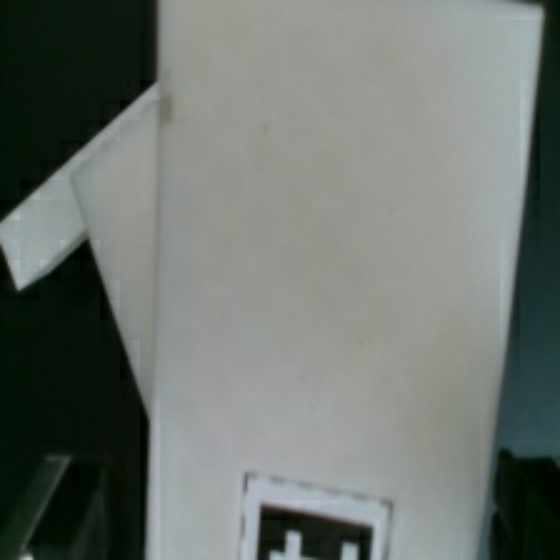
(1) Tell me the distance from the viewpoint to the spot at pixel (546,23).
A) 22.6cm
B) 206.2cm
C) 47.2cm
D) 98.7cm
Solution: A) 22.6cm
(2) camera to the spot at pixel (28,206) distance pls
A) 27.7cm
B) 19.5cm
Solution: B) 19.5cm
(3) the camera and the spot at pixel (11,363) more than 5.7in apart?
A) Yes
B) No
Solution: A) Yes
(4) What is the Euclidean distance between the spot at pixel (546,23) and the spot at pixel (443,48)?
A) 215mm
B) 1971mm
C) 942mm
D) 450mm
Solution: A) 215mm
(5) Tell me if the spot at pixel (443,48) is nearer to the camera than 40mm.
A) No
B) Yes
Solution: A) No
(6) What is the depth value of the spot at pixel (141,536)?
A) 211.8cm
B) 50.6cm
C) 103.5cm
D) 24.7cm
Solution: D) 24.7cm
